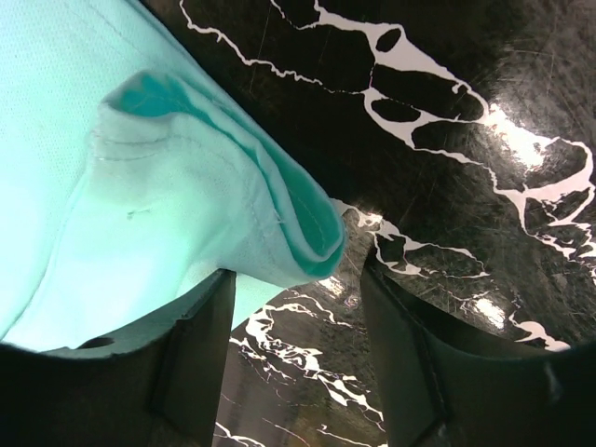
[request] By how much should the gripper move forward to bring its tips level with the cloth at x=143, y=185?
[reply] 0.9 inches
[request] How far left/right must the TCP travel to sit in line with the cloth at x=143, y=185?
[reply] left by 2.3 inches
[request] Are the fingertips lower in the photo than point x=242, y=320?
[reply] no
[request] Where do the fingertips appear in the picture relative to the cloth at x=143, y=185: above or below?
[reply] below
